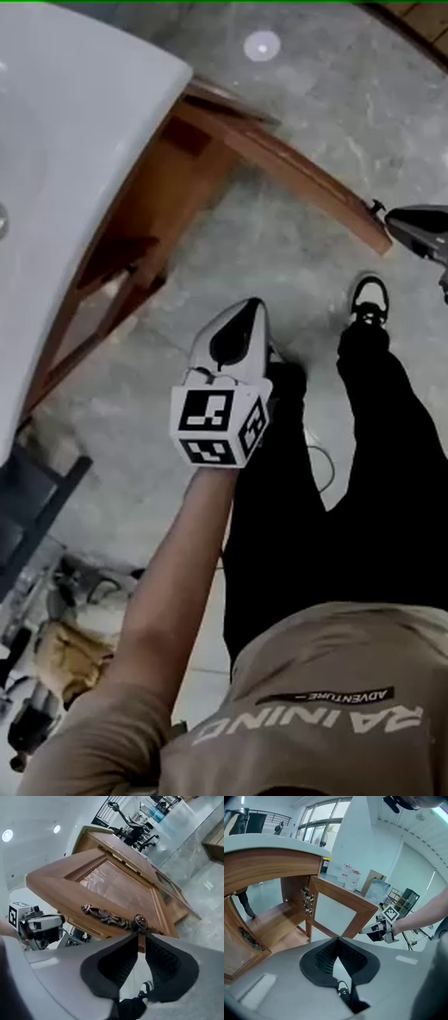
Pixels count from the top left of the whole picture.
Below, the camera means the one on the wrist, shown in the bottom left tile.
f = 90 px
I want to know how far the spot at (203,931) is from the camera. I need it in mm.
Close to 339 mm.

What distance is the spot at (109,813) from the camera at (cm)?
About 366.5 cm.

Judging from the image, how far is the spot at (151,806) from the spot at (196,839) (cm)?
Around 453.4 cm.

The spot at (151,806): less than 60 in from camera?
no

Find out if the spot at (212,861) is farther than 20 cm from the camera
yes

